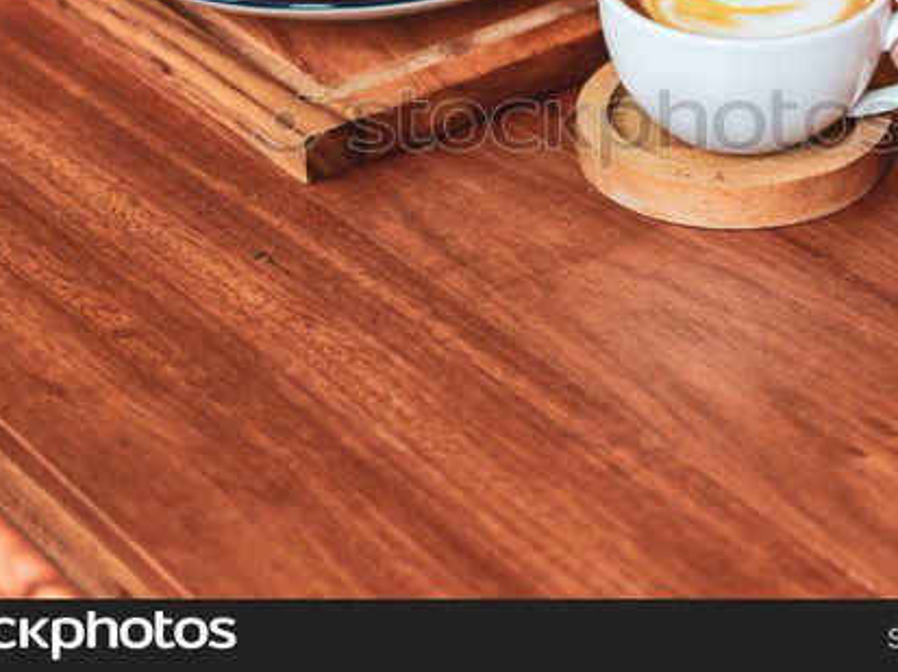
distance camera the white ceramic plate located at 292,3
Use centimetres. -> Approximately 96.1 centimetres
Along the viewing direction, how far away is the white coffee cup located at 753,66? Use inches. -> Approximately 34.8 inches
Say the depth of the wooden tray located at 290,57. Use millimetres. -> Approximately 974 millimetres
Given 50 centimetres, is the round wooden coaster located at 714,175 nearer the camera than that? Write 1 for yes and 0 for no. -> 0
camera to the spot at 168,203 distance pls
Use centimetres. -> Approximately 92.2 centimetres
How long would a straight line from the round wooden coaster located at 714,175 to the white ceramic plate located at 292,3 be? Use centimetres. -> Approximately 17.2 centimetres
